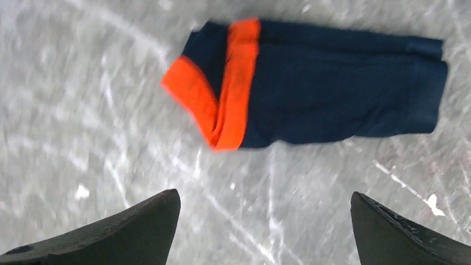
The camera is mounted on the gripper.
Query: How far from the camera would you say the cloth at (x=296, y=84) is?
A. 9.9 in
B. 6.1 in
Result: A. 9.9 in
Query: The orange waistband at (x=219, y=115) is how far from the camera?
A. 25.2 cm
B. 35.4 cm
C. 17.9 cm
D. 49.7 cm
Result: A. 25.2 cm
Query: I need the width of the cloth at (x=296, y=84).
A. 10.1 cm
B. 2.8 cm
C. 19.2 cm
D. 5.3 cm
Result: A. 10.1 cm
